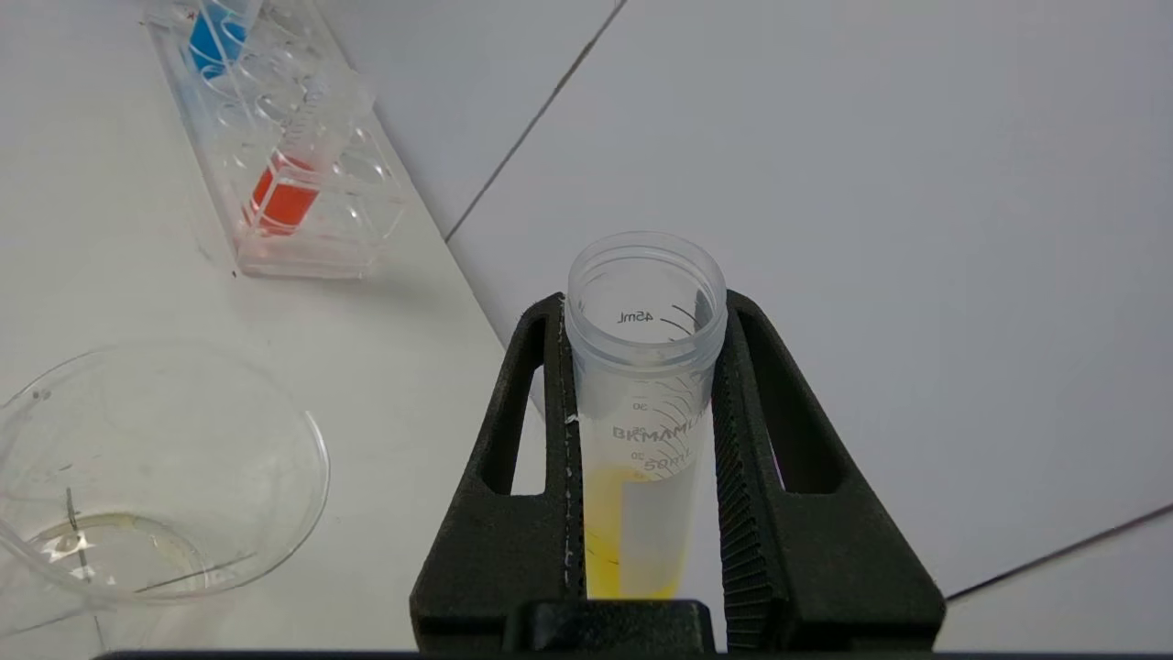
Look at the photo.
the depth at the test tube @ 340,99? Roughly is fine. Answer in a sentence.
The test tube @ 340,99 appears at a camera distance of 0.31 metres.
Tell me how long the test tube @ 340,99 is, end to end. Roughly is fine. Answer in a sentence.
At full length, the test tube @ 340,99 measures close to 0.10 metres.
